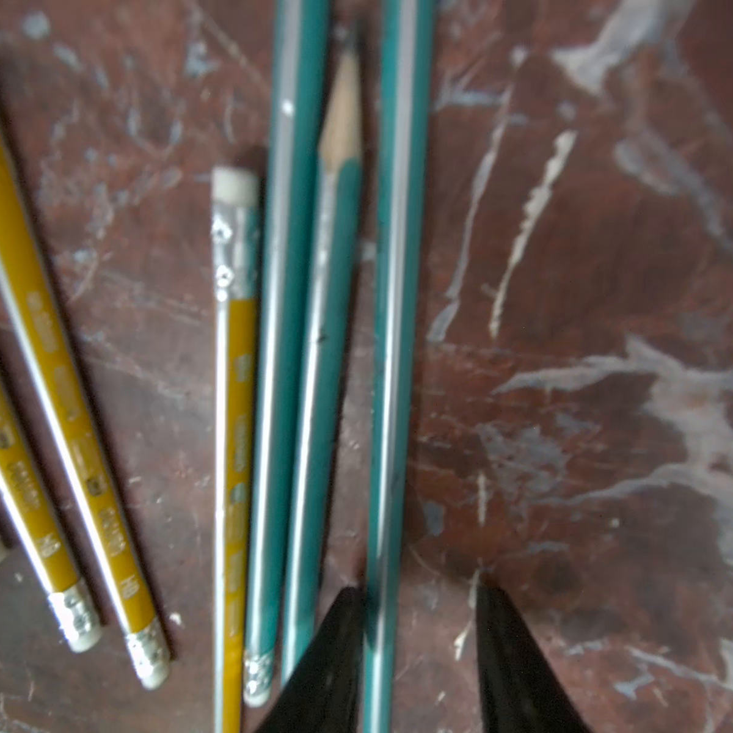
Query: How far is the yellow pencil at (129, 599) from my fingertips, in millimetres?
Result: Around 72 millimetres.
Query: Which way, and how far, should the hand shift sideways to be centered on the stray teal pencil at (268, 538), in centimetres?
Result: Left: 3.4 centimetres.
